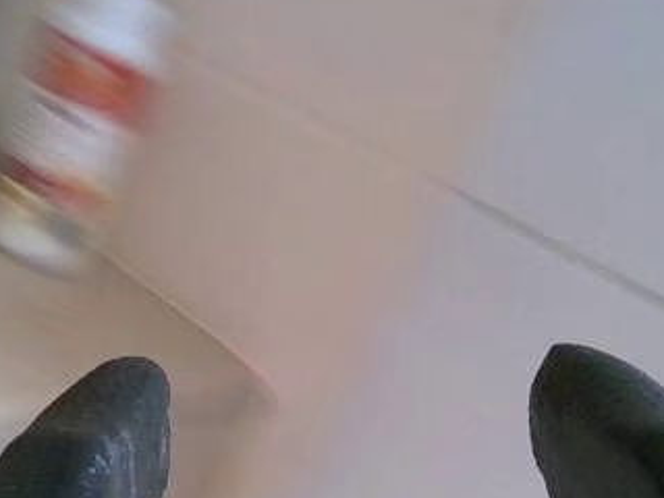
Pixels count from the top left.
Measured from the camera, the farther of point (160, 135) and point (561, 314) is point (160, 135).
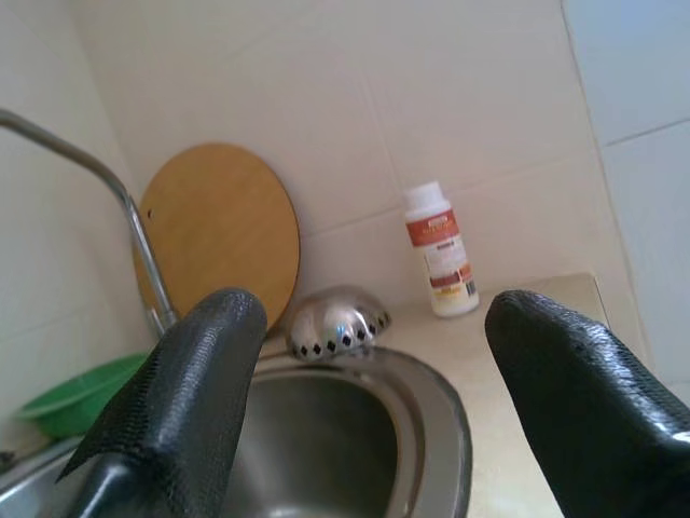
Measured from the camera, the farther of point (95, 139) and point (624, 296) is point (95, 139).
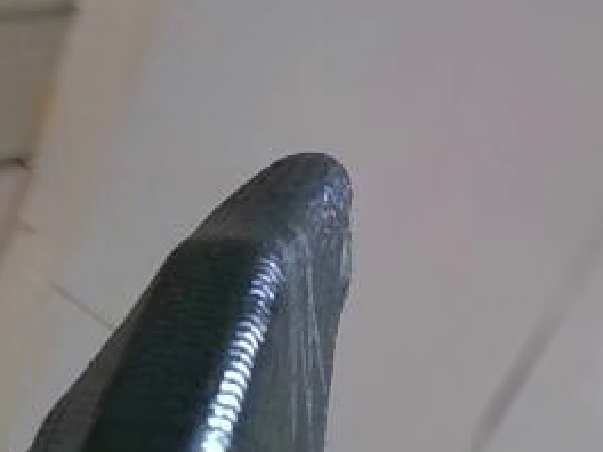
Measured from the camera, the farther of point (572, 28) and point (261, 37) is point (261, 37).
